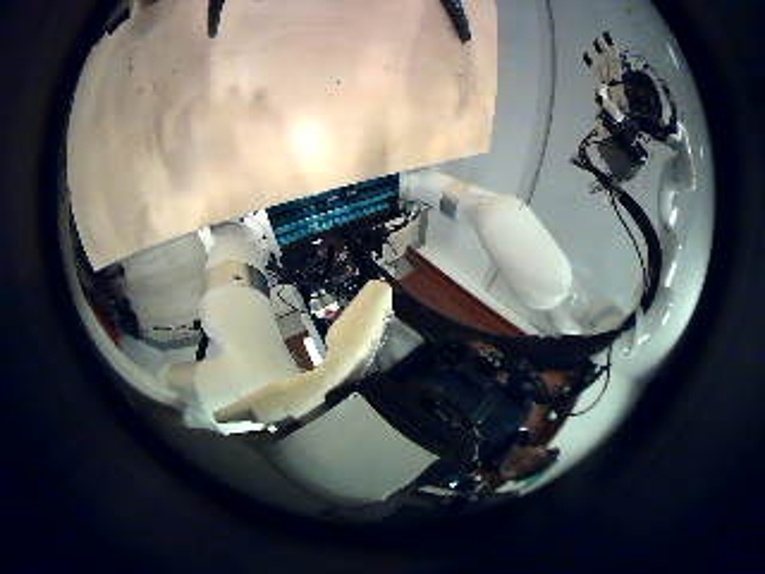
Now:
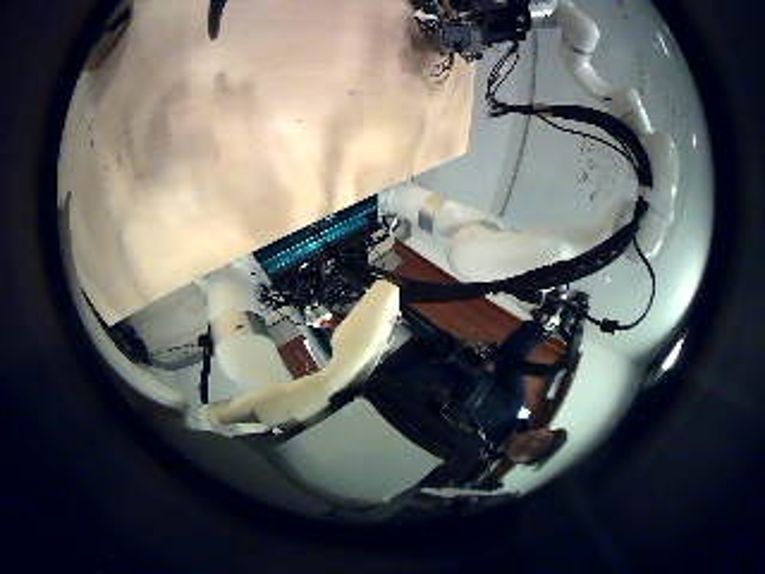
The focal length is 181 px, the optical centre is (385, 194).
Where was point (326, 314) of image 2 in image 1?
[332, 304]
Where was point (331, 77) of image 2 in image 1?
[366, 51]
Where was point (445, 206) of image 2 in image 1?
[469, 191]
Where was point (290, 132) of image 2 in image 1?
[325, 92]
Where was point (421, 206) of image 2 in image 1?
[444, 191]
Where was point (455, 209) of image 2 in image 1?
[479, 193]
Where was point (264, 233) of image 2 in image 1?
[283, 189]
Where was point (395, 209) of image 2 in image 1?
[417, 193]
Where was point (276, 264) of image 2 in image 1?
[288, 235]
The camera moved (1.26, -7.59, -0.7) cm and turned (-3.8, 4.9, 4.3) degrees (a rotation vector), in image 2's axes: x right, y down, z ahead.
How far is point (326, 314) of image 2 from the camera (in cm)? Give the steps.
Same point in image 1: (332, 304)
Lens distortion: too large to triangulate
Estimated depth ≈ 50.4 cm
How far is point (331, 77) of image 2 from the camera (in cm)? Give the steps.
Same point in image 1: (366, 51)
Lens distortion: too large to triangulate
Estimated depth ≈ 24.3 cm
